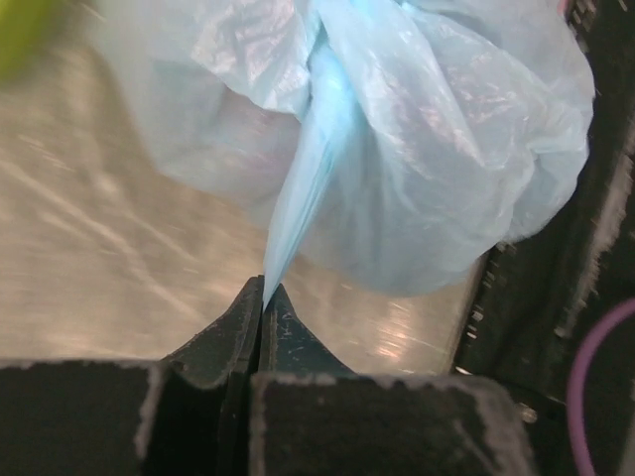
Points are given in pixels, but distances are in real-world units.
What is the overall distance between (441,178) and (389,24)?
0.050m

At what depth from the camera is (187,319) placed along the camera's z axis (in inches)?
11.50

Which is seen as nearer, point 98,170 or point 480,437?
point 480,437

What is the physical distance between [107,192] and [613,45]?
37.7 centimetres

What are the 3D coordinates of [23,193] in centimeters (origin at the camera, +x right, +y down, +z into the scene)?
(-20.8, -3.1, 28.7)

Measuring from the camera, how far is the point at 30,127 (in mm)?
289

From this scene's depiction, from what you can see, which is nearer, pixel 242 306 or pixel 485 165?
pixel 242 306

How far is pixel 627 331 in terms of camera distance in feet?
1.019

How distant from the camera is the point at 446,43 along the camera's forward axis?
0.134 meters

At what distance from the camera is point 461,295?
308 mm

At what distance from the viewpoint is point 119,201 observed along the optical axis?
292 mm

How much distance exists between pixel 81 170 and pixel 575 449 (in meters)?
0.393

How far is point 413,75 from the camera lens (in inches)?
5.08

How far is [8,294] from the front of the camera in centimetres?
28.3

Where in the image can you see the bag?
(303, 188)

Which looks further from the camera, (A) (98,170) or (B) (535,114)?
(A) (98,170)

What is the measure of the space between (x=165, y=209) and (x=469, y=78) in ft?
0.728

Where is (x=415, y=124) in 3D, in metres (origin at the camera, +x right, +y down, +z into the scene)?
(0.030, -0.035, 0.133)
